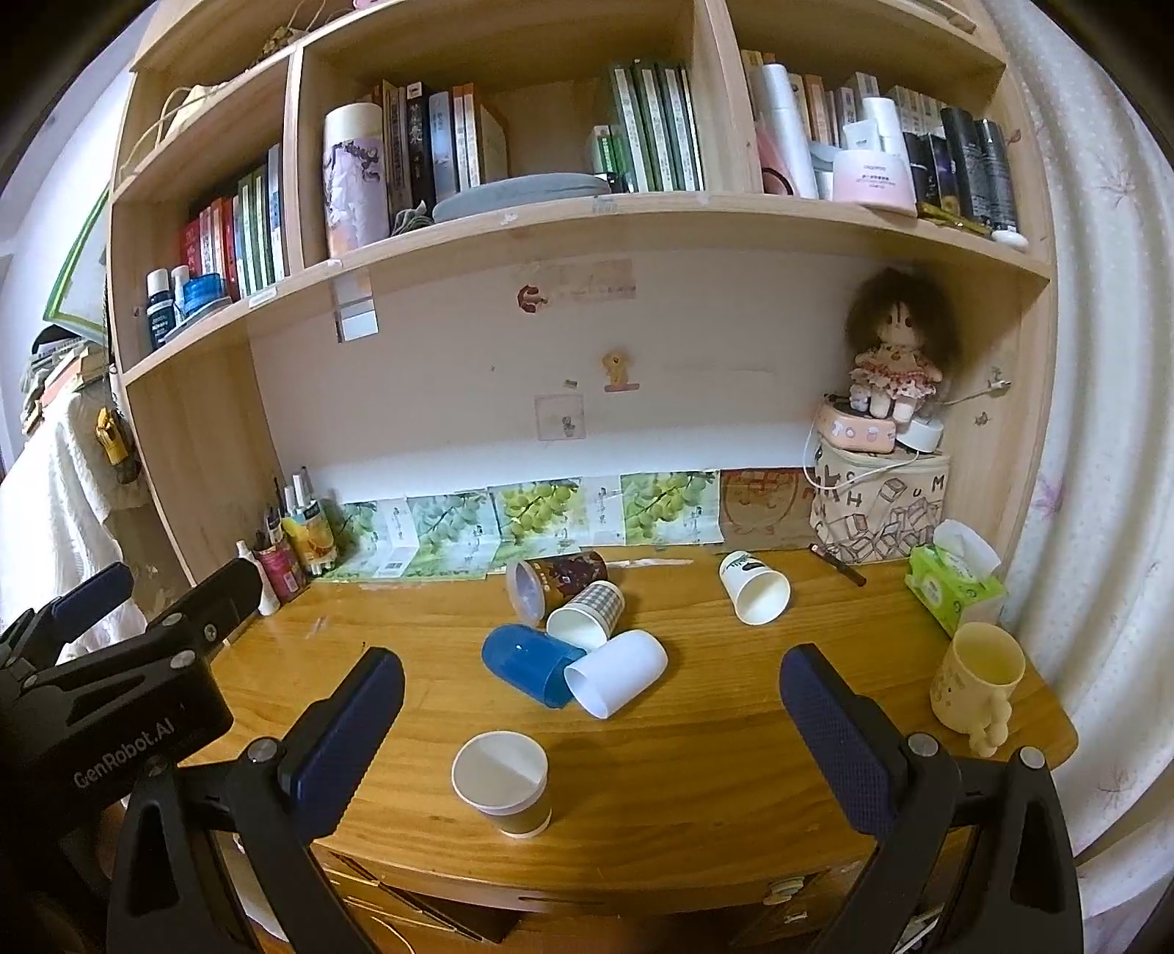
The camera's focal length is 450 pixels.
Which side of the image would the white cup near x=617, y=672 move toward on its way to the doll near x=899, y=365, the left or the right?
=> right
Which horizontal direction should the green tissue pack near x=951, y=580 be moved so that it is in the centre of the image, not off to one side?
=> left
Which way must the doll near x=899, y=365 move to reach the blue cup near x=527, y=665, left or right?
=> left
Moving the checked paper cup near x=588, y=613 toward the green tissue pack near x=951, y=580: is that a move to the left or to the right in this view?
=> right
